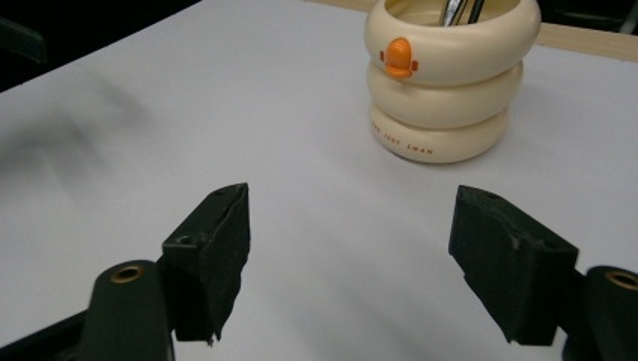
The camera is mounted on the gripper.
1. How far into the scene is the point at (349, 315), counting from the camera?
I'd say 17.7 centimetres.
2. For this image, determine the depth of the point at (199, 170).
The depth is 27.9 centimetres.
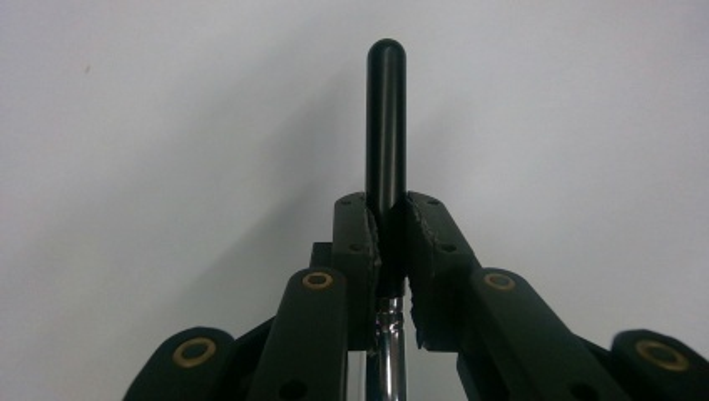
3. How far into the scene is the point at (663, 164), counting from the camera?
I'd say 15.7 centimetres.
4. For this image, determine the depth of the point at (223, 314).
The depth is 14.6 centimetres.
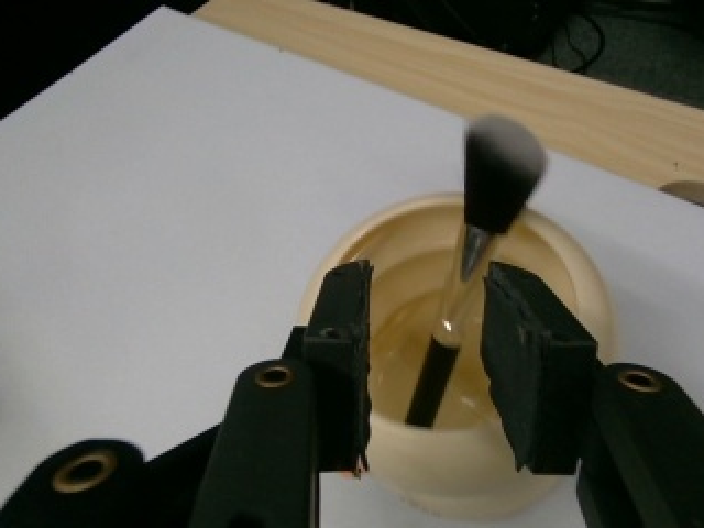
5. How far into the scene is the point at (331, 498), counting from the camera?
I'd say 21.5 centimetres.
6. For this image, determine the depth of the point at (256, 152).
The depth is 36.0 centimetres.
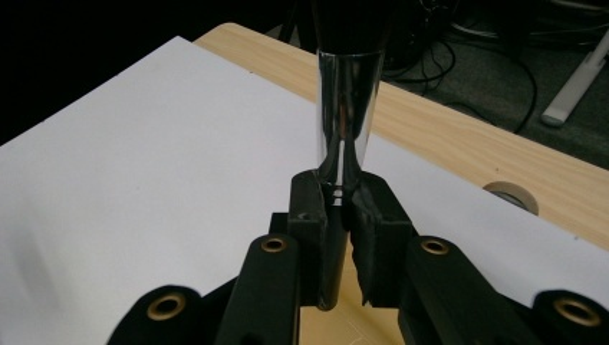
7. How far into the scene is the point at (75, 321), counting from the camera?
I'd say 27.2 centimetres.
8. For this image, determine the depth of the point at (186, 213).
The depth is 31.7 centimetres.
